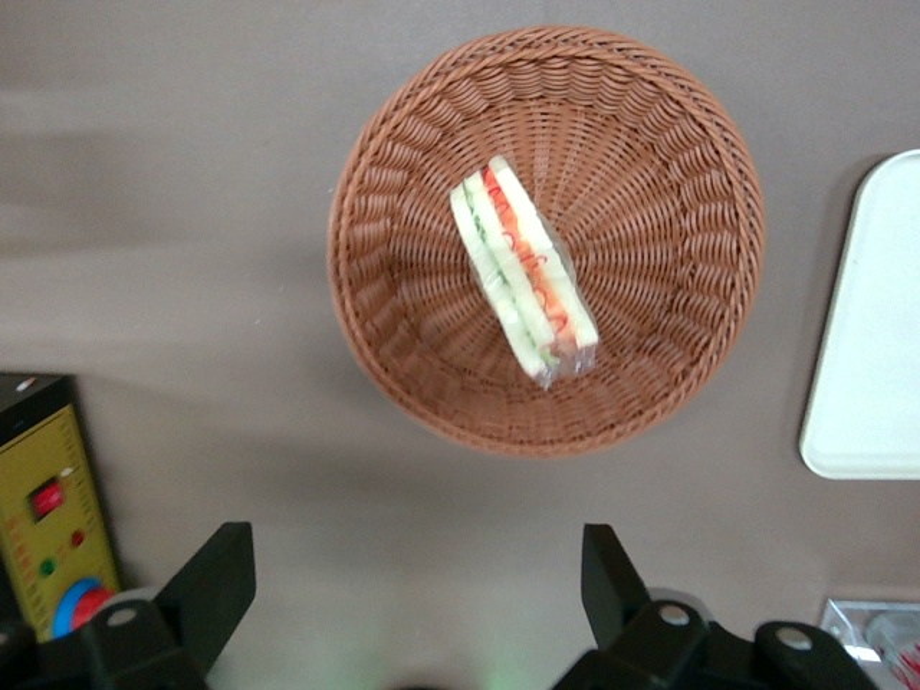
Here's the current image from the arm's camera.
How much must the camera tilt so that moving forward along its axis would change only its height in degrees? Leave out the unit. 20
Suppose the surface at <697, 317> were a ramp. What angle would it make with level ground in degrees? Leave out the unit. 61
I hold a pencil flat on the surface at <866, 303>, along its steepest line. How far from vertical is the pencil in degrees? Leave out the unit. 89
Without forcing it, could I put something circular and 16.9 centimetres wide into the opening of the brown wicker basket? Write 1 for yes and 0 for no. 1
